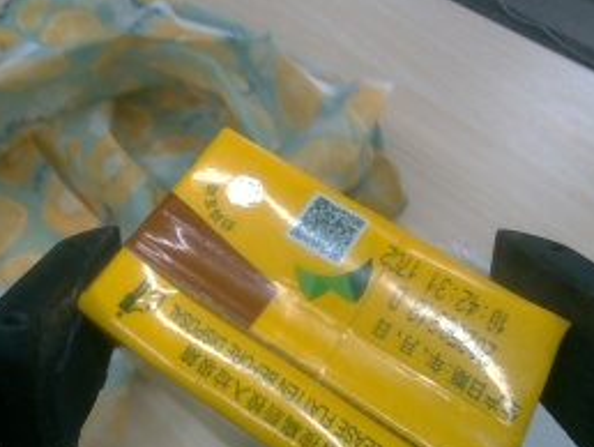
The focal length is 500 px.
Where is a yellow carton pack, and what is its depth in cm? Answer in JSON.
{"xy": [295, 273], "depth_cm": 7.2}
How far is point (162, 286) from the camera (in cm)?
7.2
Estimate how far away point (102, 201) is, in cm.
30.3
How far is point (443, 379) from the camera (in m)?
0.066
